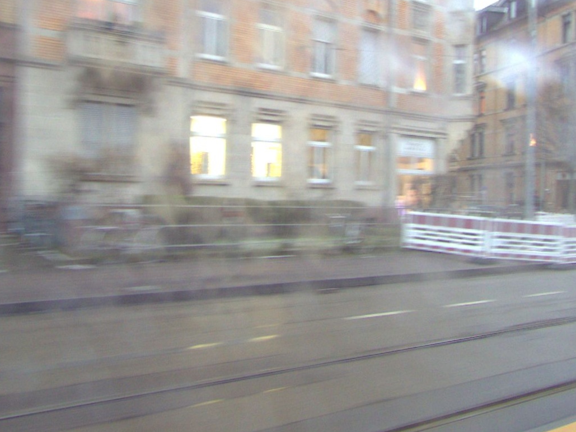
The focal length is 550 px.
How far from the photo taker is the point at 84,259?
33.7 ft

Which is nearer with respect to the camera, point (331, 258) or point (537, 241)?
point (331, 258)

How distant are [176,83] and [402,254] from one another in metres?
8.81

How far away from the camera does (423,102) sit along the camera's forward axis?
2503 centimetres

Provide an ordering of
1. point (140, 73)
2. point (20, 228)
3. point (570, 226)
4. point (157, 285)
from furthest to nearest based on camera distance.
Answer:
point (140, 73)
point (570, 226)
point (20, 228)
point (157, 285)

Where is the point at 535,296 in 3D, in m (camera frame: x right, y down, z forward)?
(5.94, 1.87, 14.34)

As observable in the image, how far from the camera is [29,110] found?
15.0 meters

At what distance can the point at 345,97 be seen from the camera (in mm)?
22430

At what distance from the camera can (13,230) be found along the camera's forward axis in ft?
48.1

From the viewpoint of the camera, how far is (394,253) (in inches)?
603

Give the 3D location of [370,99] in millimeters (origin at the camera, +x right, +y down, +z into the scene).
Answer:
(3368, -4654, 23235)

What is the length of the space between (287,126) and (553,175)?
30.9 feet

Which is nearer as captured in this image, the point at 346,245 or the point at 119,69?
the point at 346,245

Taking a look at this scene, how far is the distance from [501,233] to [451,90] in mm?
13165

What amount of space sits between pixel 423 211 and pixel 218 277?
23.9 feet

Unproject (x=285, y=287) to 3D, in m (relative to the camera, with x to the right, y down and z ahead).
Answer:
(-0.06, 1.22, 10.01)

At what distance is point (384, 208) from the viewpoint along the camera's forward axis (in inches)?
608

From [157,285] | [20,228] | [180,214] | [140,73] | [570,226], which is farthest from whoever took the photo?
[140,73]

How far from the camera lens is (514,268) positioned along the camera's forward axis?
14582 mm

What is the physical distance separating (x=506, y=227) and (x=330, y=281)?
6.01m

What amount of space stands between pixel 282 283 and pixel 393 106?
15.6m

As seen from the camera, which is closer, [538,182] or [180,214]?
[180,214]

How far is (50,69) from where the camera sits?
1524cm
